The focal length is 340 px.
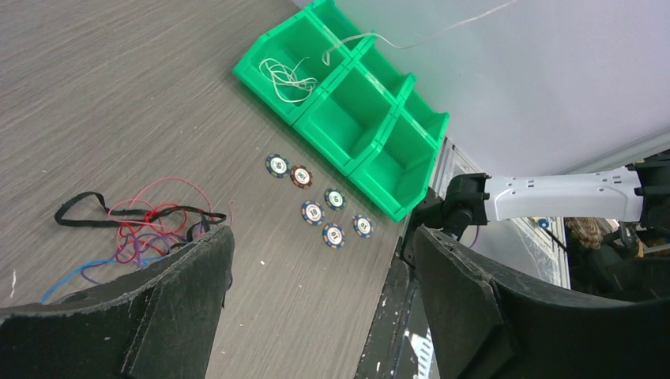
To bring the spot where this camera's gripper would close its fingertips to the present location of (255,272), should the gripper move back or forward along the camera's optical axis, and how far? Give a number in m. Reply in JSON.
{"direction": "forward", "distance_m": 0.289}

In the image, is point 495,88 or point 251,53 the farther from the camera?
point 495,88

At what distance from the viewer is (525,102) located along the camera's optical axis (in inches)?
29.39

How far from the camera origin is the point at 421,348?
0.542m

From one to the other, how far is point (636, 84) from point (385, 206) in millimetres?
549

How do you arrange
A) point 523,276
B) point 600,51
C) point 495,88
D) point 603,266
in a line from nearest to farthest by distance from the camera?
point 523,276
point 600,51
point 495,88
point 603,266

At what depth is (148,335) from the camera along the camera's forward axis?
7.6 centimetres

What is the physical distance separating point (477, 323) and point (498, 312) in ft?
0.042

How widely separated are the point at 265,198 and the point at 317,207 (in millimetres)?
87

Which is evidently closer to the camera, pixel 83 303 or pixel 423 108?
pixel 83 303

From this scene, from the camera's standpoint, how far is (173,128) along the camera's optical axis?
1.477ft

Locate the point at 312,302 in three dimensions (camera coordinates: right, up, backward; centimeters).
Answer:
(-3.1, -15.4, -46.7)

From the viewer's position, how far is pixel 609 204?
461 mm

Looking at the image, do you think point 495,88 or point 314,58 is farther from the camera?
point 495,88

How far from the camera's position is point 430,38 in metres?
0.726

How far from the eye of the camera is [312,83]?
64.7 centimetres

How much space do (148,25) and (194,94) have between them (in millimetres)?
122

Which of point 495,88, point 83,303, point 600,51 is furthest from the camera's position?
point 495,88

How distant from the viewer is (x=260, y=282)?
436 millimetres

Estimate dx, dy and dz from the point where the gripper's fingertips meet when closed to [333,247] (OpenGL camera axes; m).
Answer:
(0.000, -0.069, -0.376)

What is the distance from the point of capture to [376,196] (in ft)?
1.895

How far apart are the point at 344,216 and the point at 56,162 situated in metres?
0.380

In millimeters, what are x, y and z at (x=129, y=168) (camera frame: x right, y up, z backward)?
(-242, 26, -398)

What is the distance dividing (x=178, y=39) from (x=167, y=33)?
0.015 m

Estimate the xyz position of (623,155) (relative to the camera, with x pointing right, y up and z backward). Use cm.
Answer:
(62.9, 7.5, -73.7)

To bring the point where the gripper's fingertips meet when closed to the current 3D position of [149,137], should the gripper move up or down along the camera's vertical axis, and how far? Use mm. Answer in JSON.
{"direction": "up", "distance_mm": 84}

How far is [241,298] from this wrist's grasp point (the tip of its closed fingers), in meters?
0.308
